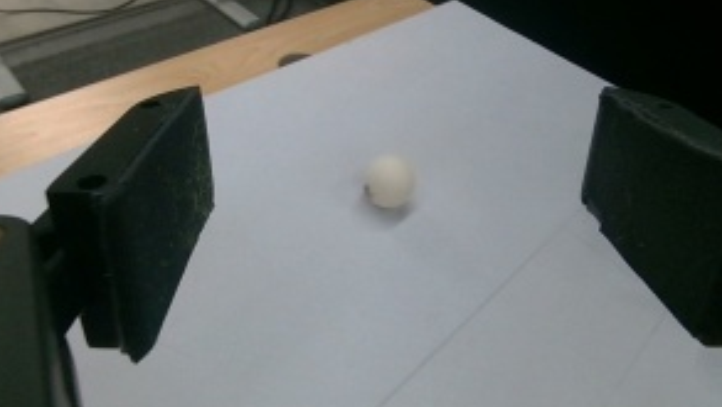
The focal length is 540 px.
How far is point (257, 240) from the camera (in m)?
0.377
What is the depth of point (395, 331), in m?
0.339
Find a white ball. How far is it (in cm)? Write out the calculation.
Pixel: (388, 173)
Edges: (390, 156), (390, 208)
Apparent span = 208 - 156 = 52 px
Actual span ≈ 3.8 cm
Depth = focal length · actual span / apparent span = 540 · 3.8 / 52 = 39.5 cm
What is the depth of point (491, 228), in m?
0.417
